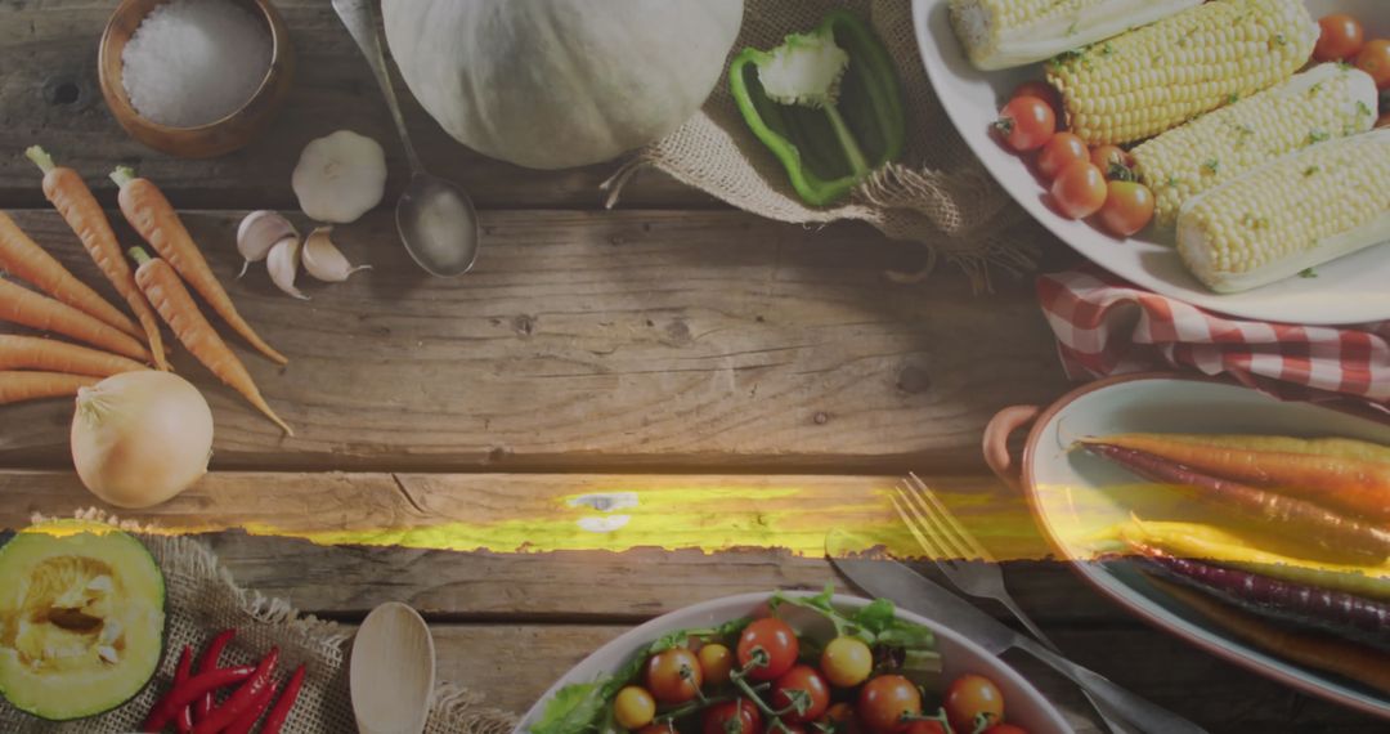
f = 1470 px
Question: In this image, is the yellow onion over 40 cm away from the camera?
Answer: Yes

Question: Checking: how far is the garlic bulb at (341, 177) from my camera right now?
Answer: Approx. 80.8 cm

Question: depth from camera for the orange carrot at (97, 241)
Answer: Approx. 79.8 cm

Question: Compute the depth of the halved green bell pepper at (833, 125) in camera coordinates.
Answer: Approx. 80.9 cm

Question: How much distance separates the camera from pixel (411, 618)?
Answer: Approx. 78.5 cm

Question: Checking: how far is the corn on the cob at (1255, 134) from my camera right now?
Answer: Approx. 76.4 cm

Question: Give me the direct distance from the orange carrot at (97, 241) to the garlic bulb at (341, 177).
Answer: Approx. 13.6 cm

